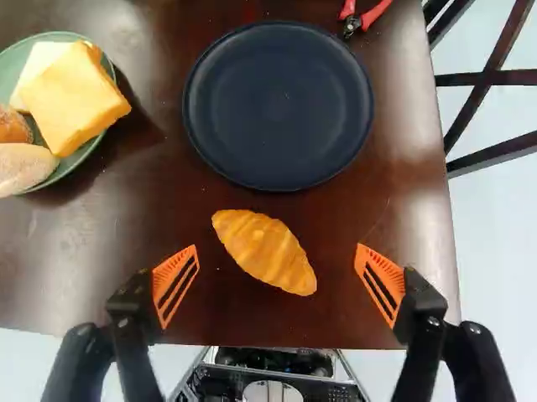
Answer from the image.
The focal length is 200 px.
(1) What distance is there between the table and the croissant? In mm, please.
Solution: 145
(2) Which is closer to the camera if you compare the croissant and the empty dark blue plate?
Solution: croissant
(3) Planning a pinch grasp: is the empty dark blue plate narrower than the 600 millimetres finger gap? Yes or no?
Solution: yes
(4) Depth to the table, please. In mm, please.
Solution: 263
